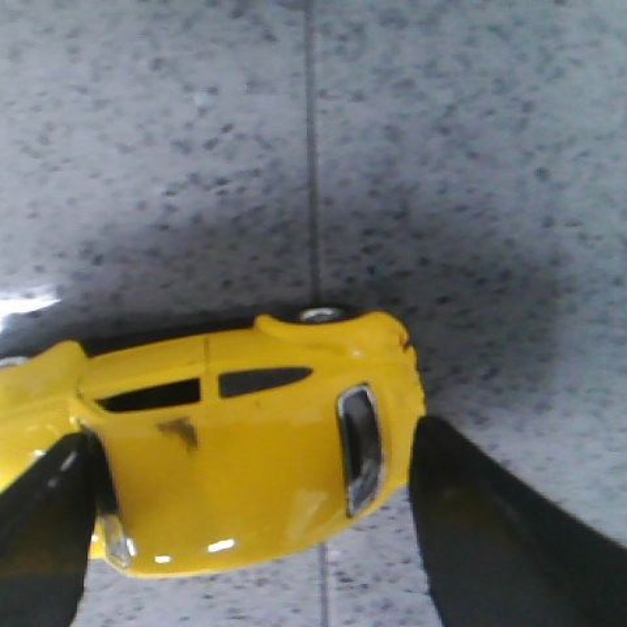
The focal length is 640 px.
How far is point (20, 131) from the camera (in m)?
0.136
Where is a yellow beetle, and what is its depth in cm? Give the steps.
Location: (255, 438)
Edge pixels: (170, 340), (202, 573)
Size in pixels = √((202 − 170)² + (573 − 340)²) = 235 px
Real size ≈ 4.2 cm
Depth = focal length × real size / size in pixels = 640 × 4.2 / 235 = 11.4 cm
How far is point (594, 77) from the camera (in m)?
0.145
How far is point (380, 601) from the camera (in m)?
0.170
